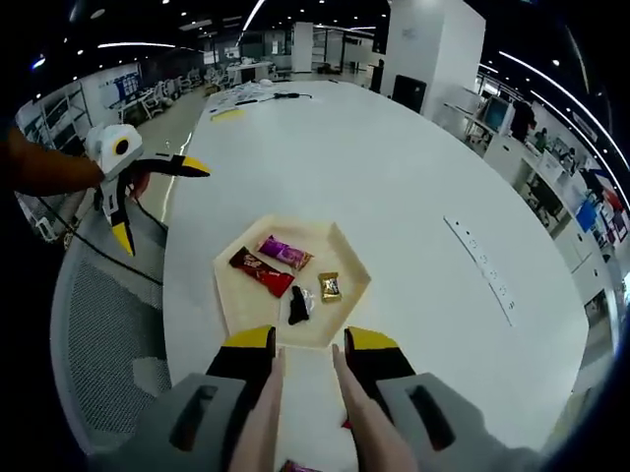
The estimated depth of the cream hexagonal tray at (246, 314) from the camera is 26 centimetres.
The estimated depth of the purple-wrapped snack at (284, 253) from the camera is 30 centimetres.
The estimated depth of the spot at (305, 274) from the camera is 30 centimetres.
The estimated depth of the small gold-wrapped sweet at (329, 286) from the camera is 28 centimetres.
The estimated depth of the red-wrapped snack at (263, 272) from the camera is 29 centimetres.
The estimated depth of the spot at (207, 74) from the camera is 441 centimetres.
